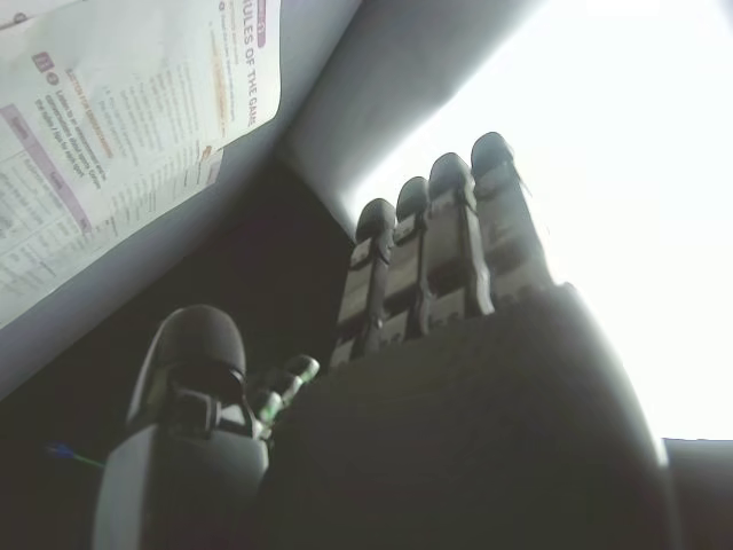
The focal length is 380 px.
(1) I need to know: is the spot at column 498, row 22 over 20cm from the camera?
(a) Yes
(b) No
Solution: a
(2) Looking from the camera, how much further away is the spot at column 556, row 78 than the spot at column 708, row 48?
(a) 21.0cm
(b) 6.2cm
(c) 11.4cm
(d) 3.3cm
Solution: b
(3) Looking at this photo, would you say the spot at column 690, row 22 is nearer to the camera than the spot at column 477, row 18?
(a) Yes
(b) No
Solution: a
